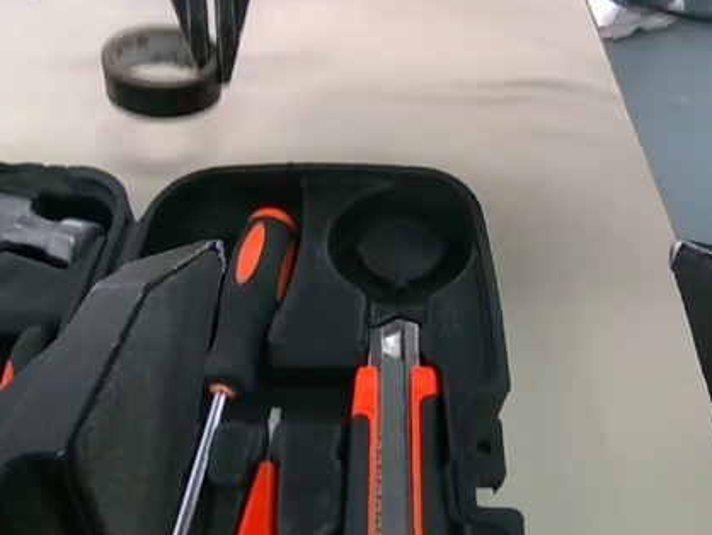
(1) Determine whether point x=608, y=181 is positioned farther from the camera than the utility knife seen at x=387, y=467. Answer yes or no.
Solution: Yes.
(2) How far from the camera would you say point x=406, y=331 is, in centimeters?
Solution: Approximately 23.9 cm.
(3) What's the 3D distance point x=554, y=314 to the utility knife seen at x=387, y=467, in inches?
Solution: Approximately 3.8 in.
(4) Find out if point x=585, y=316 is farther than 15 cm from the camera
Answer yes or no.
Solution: Yes.
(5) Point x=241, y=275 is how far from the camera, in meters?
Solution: Approximately 0.255 m.
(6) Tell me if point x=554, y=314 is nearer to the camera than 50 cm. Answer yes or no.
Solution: Yes.
